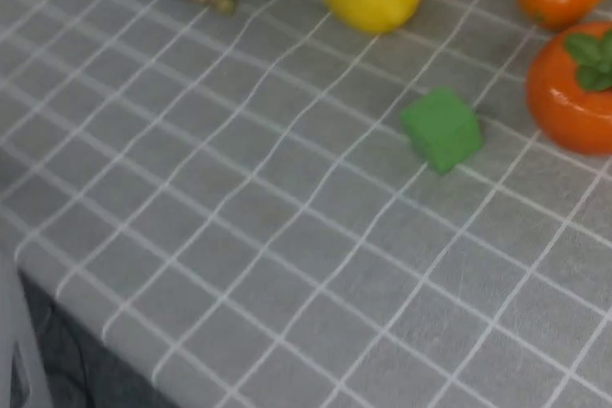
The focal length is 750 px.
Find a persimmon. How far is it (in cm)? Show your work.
Location: (605, 76)
Edges: (605, 21), (605, 153)
Size in pixels = 153 − 21 = 132 px
Real size ≈ 7.7 cm
Depth = focal length × real size / size in pixels = 750 × 7.7 / 132 = 43.8 cm
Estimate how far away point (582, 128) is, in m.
0.420
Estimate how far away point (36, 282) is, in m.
0.486
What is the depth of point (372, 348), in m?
0.418
